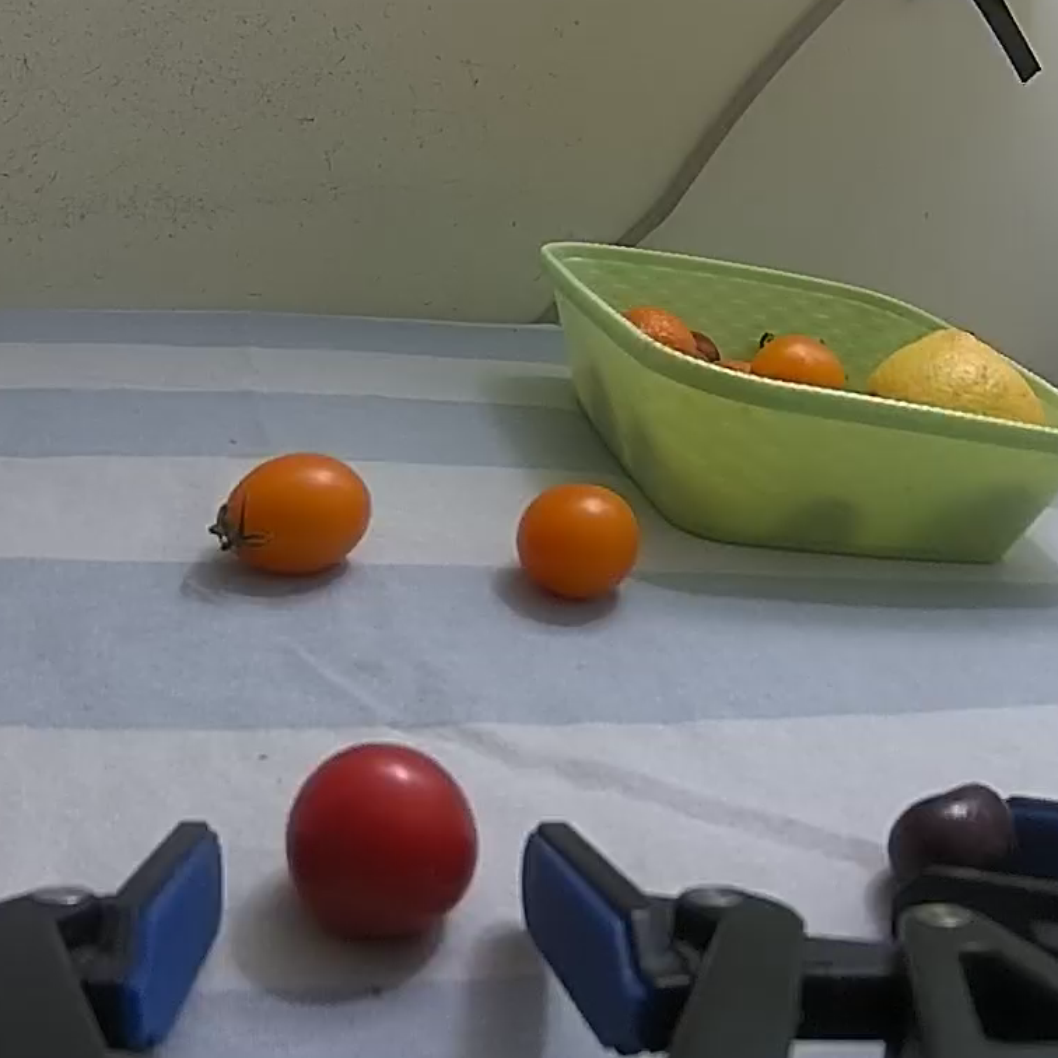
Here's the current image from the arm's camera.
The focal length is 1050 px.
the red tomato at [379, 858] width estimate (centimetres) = 2.9
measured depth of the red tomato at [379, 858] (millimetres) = 148
